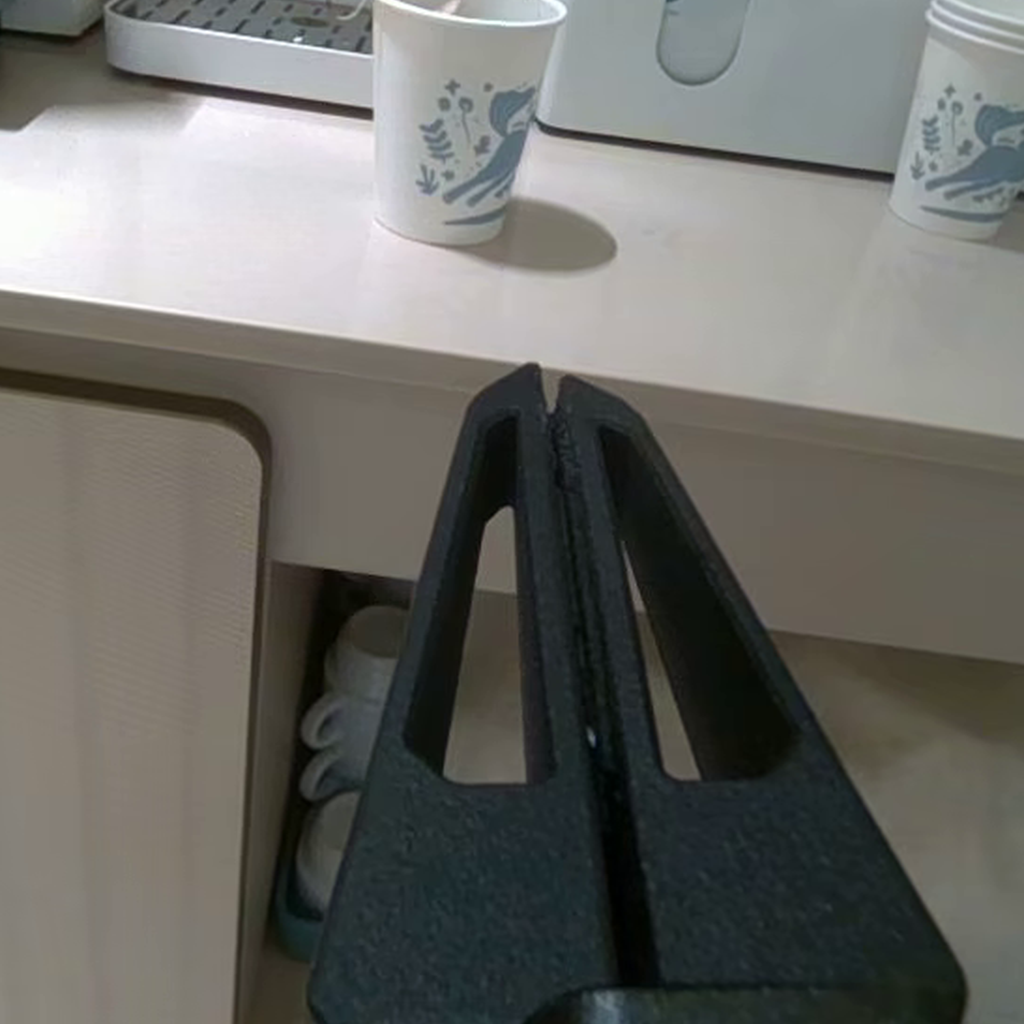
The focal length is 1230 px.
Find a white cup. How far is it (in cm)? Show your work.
Location: (465, 27)
Edges: (373, 107), (534, 107)
Size in the image = 534 - 373 = 161 px
Physical size ≈ 6.0 cm
Depth = focal length × physical size / size in the image = 1230 × 6.0 / 161 = 45.8 cm
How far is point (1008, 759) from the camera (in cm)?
69.0
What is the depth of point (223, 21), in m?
0.608
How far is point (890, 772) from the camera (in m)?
0.696
